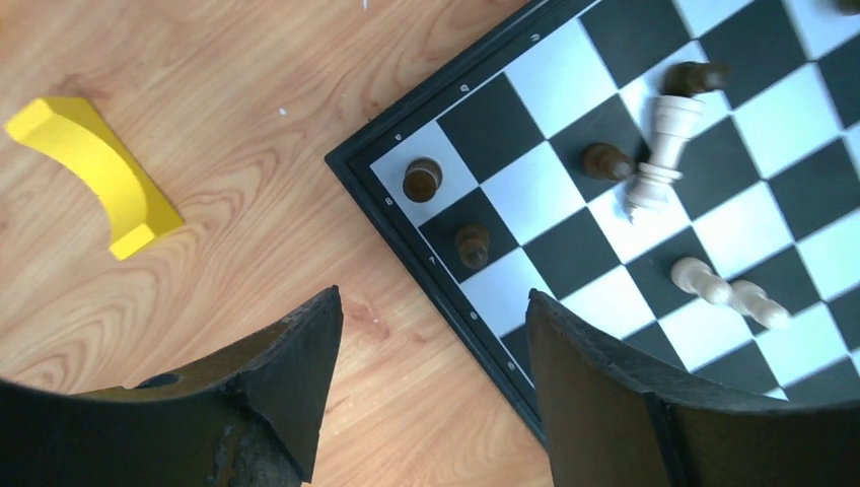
The dark brown pawn at (422, 178) is at a depth of 0.17 m.
Seen from the camera, the chessboard at (548, 91) lies at a depth of 0.19 m.
The chessboard at (548, 91) lies to the gripper's right.
